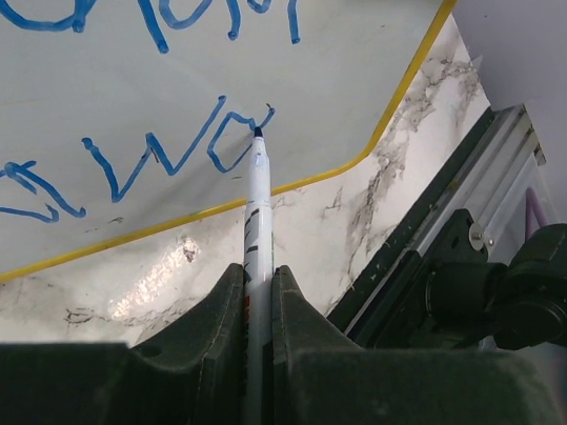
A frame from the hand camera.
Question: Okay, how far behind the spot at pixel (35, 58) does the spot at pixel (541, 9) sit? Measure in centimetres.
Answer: Roughly 36.7 cm

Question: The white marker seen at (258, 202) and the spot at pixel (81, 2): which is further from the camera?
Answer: The white marker seen at (258, 202)

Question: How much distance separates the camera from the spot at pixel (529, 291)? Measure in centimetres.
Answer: Roughly 28.3 cm

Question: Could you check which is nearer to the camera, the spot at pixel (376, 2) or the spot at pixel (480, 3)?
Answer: The spot at pixel (376, 2)

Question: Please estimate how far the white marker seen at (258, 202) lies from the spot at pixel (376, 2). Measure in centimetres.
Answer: Roughly 7.5 cm

